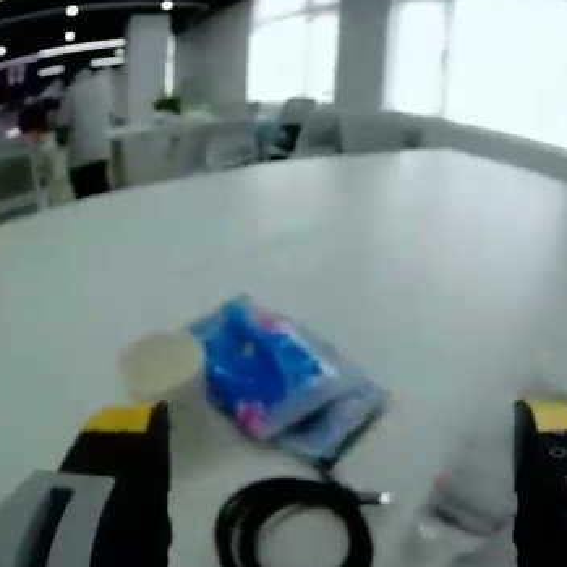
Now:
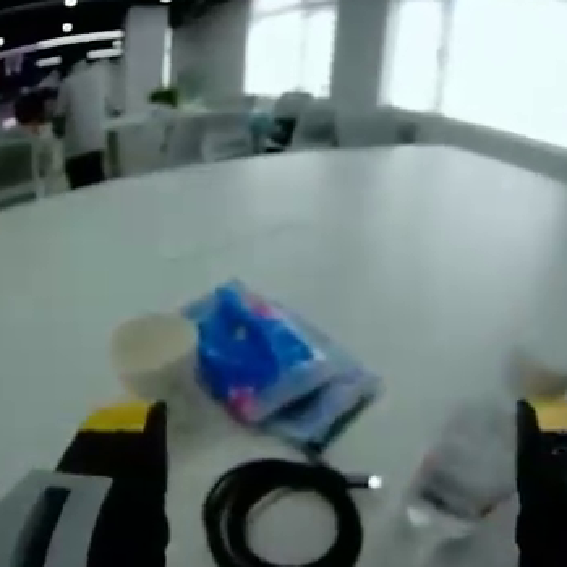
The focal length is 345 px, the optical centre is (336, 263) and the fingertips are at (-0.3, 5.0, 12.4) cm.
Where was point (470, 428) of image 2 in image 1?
[481, 443]
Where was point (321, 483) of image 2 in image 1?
[333, 500]
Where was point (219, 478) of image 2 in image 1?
[231, 497]
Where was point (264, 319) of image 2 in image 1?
[271, 335]
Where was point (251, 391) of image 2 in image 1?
[260, 406]
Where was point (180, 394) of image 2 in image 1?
[189, 412]
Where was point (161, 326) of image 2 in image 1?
[168, 345]
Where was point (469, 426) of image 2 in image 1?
[480, 442]
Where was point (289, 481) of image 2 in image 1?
[301, 499]
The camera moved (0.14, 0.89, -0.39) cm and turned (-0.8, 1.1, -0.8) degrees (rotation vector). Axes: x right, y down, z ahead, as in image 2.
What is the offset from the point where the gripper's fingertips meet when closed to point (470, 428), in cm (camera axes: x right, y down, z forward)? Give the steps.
In image 1: (481, 443)
Lens distortion: too large to triangulate
Depth by eye: about 13.4 cm
Right of the camera: about 6.0 cm
Down from the camera: about 7.4 cm
Offset = (right, down, depth) - fingertips = (6.0, 7.4, 13.4) - (-0.3, 5.0, 12.4) = (6.3, 2.4, 1.0) cm
If I closed now, would that point be between the fingertips? no
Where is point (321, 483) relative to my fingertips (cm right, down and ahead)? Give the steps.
In image 1: (333, 500)
Lens distortion: too large to triangulate
Depth by eye: about 20.9 cm
Right of the camera: about -1.1 cm
Down from the camera: about 15.7 cm
Offset = (right, down, depth) - fingertips = (-1.1, 15.7, 20.9) - (-0.3, 5.0, 12.4) = (-0.8, 10.7, 8.5) cm
If I closed now, would that point be between the fingertips? no
